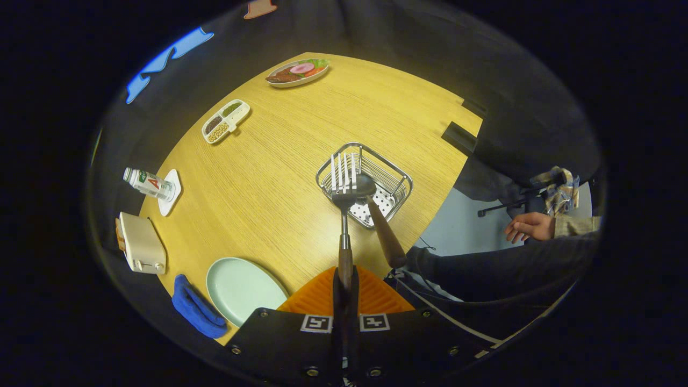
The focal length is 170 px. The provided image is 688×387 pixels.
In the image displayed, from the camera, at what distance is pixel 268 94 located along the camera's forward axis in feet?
1.313

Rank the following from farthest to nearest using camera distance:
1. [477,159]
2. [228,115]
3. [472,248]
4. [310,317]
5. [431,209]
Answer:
[472,248]
[477,159]
[228,115]
[431,209]
[310,317]

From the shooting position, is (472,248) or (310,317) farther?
(472,248)

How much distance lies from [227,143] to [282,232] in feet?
1.017

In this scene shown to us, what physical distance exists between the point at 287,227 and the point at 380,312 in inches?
9.31

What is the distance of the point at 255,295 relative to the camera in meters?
0.226

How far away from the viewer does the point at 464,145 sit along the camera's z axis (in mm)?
281

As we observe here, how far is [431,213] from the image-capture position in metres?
0.263

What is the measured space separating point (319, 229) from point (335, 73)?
52.8 cm

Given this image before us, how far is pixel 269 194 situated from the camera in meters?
0.296

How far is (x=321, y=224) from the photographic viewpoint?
0.274 meters

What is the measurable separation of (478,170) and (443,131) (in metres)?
0.949

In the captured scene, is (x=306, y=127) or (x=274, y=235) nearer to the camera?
(x=274, y=235)

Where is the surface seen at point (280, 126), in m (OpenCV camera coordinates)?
(-0.159, -0.183, 0.348)

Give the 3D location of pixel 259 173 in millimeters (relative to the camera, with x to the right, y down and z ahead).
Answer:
(-178, -51, 312)

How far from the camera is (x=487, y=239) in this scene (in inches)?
41.60

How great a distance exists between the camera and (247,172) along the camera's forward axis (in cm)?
31.5

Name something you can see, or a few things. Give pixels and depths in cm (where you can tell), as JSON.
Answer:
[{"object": "food plate", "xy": [298, 72], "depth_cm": 39.3}, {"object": "wooden counter", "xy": [268, 177], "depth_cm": 30.8}, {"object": "toaster", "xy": [142, 244]}, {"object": "fork", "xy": [343, 214]}, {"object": "divided dish", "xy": [226, 121], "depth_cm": 35.4}, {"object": "spoon", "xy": [376, 214], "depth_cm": 16.1}]
